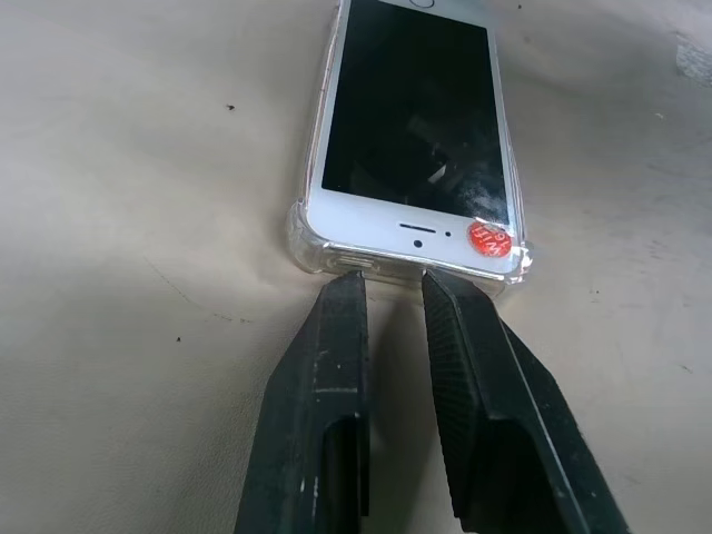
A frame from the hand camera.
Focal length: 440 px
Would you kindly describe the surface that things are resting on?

It is a pale, greyish-beige surface with some scuffs and small dark specks.

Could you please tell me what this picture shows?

A white smartphone in a clear case, with a round red sticker near one end, lies on a pale surface in front of two black gripper jaws.

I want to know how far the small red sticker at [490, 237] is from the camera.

approx. 4.2 inches

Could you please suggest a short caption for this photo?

Gripper reaching toward a white smartphone

